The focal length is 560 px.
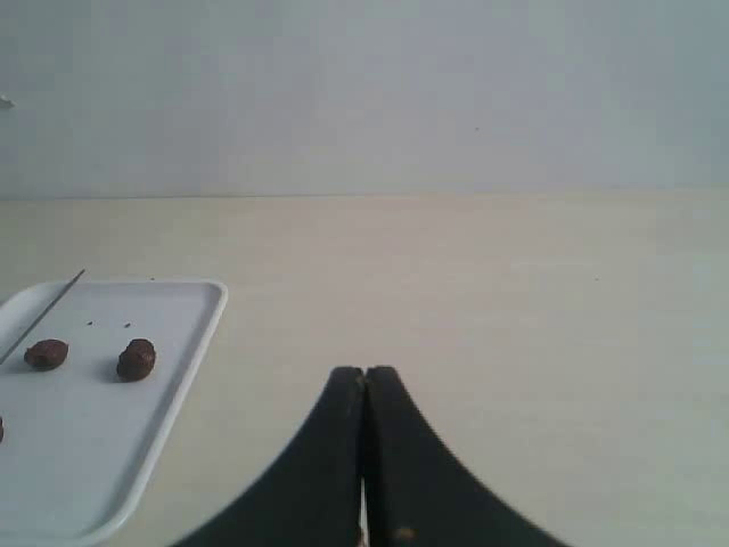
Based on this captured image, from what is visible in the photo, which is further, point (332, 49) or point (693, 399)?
point (332, 49)

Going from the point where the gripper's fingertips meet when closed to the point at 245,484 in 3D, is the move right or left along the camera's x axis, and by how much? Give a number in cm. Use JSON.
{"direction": "left", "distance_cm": 6.9}

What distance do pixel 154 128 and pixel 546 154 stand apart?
0.46 meters

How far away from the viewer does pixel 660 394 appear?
391mm

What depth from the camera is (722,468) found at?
337 millimetres

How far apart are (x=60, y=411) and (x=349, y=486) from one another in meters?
0.38

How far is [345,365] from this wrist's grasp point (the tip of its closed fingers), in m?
0.31

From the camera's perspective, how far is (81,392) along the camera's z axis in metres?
0.40

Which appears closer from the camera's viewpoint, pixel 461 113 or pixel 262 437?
pixel 262 437

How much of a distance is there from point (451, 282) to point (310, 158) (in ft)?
0.84

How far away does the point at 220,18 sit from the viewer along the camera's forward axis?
1.972ft

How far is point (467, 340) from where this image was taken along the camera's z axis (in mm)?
446

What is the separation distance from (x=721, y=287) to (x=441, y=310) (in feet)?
0.83

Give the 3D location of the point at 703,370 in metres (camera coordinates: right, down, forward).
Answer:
(0.247, 0.087, 0.411)

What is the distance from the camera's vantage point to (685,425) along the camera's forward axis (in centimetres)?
36.7

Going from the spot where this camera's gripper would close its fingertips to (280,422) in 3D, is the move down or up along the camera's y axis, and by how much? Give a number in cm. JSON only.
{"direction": "down", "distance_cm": 8.2}

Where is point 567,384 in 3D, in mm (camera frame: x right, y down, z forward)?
(145, 94, 400)

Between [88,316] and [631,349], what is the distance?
1.456 ft

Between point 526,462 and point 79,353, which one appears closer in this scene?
point 526,462

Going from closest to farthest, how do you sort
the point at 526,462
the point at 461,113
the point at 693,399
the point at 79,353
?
the point at 526,462
the point at 693,399
the point at 79,353
the point at 461,113

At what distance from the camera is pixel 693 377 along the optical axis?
1.330ft

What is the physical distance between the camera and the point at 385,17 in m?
0.59

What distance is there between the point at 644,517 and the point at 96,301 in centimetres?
44.9

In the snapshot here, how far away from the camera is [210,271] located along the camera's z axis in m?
0.55

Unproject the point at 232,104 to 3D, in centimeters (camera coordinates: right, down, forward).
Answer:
(-14.9, -16.9, 64.8)

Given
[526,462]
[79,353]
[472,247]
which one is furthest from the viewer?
[472,247]

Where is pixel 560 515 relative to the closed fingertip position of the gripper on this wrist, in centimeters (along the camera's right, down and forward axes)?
(11.0, 11.4, 19.2)
